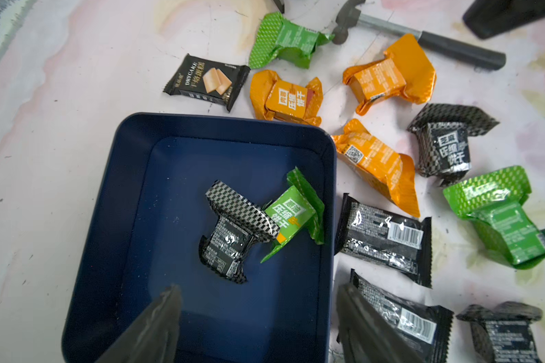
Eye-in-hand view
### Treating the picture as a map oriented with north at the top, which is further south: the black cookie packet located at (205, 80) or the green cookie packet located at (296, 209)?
the green cookie packet

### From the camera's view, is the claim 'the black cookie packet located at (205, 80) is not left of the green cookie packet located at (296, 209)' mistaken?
yes

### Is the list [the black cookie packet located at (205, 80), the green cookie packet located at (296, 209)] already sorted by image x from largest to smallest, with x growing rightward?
no

